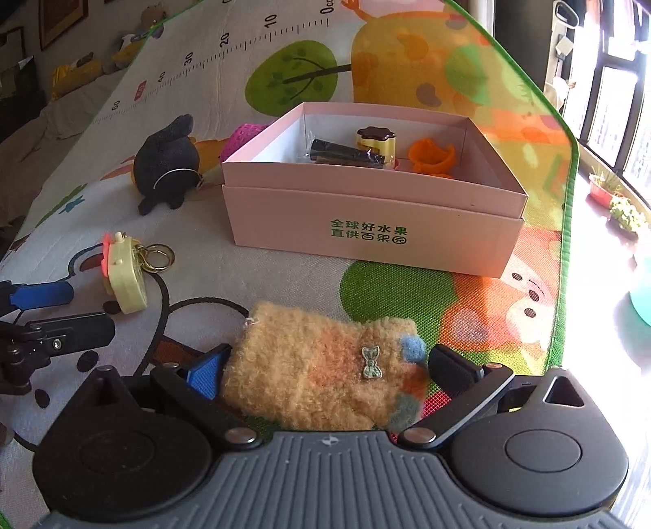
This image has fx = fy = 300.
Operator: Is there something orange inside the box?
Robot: Yes, there is.
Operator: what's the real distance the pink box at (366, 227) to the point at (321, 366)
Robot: 93 millimetres
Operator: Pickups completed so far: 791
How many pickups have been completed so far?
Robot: 791 pickups
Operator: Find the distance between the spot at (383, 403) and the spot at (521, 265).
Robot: 170 millimetres
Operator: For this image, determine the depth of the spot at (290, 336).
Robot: 134 millimetres
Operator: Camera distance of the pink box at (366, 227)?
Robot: 187 millimetres
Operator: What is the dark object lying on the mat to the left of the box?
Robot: It is a small black stuffed toy.
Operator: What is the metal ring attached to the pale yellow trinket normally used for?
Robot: It is normally used for holding keys.
